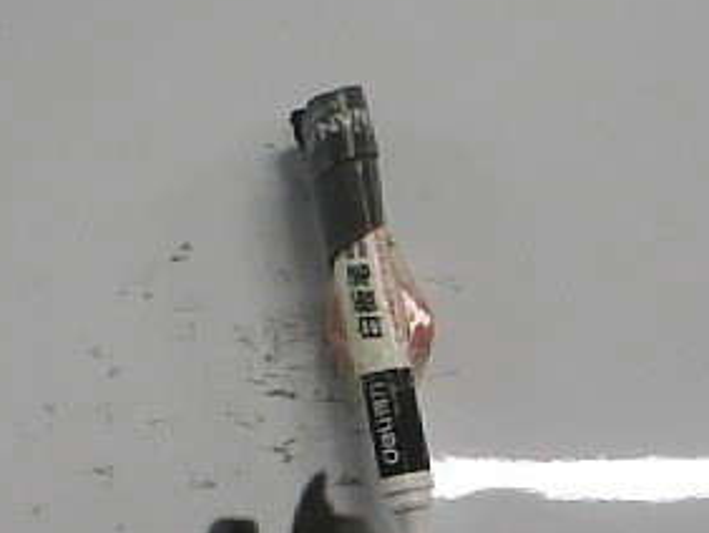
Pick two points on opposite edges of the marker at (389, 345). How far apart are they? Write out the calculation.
Actual size ≈ 11.4 cm
Endpoints: (324, 93), (430, 504)
Apparent size = √((430 - 324)² + (504 - 93)²) = 424 px
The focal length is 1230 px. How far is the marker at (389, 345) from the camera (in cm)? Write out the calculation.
Distance = focal length × actual size / apparent size = 1230 × 11.4 / 424 = 33.1 cm
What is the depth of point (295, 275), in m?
0.35
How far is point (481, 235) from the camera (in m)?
0.36
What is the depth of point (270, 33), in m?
0.37
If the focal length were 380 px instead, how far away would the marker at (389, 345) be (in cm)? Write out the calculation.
Distance = focal length × actual size / apparent size = 380 × 11.4 / 424 = 10.2 cm
